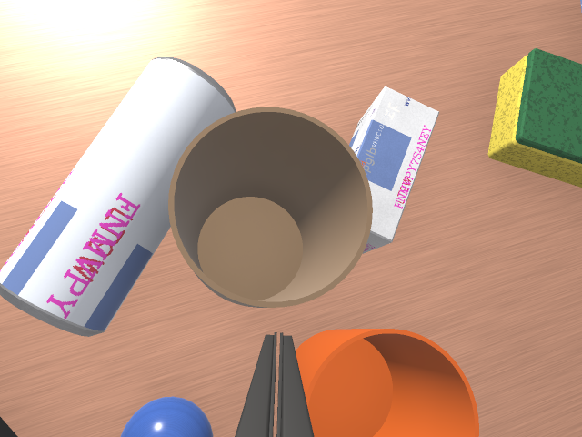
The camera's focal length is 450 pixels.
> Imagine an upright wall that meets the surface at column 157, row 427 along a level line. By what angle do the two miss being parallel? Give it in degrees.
54
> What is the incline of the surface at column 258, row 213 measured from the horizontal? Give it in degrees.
0
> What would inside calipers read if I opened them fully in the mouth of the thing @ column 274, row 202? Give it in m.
0.064
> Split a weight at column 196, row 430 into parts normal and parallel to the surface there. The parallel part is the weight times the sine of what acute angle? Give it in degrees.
53
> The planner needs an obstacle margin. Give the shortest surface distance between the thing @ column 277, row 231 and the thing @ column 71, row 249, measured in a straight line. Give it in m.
0.008
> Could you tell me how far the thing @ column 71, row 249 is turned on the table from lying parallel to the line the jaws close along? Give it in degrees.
63
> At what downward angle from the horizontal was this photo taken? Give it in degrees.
76
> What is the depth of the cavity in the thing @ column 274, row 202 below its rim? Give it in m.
0.110
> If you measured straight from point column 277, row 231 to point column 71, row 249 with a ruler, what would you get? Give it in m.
0.109
